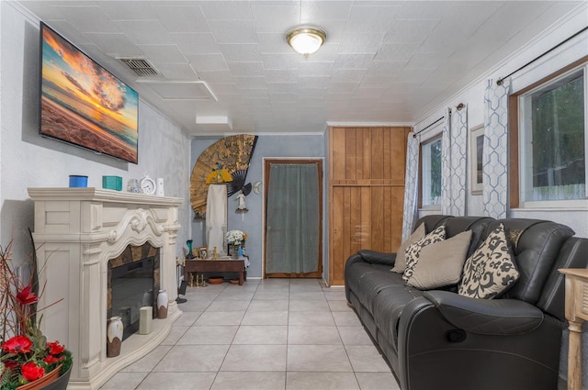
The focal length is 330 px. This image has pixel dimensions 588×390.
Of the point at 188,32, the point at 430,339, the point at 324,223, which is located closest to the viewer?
the point at 430,339

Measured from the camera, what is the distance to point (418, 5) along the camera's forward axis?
2.02 metres

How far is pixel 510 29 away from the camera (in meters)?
2.31

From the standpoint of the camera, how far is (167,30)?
230cm

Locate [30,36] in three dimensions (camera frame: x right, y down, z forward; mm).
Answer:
(-1677, -1012, 2117)

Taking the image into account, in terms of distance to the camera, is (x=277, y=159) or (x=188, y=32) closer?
(x=188, y=32)

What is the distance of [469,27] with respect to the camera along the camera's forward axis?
227cm

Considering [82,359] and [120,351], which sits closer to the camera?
[82,359]

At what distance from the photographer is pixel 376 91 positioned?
3533mm

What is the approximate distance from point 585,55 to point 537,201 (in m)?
1.06

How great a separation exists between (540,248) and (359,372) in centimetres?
140

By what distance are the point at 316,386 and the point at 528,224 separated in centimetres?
172

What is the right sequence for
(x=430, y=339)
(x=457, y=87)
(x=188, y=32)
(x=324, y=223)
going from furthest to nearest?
(x=324, y=223)
(x=457, y=87)
(x=188, y=32)
(x=430, y=339)

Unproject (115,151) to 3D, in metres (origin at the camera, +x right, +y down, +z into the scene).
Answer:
(-1.55, -0.37, 2.88)

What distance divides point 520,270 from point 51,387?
2.61 metres

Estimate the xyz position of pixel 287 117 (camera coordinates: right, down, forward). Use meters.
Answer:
(-0.09, -1.07, 4.55)

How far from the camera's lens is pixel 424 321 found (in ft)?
5.85

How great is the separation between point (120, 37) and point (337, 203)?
10.9ft

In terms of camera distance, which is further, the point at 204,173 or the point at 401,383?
the point at 204,173

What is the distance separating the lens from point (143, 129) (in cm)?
377

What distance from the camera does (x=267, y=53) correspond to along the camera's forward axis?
8.70ft

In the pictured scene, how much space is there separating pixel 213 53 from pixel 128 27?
62 centimetres

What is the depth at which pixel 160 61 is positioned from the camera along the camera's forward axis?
2781 millimetres
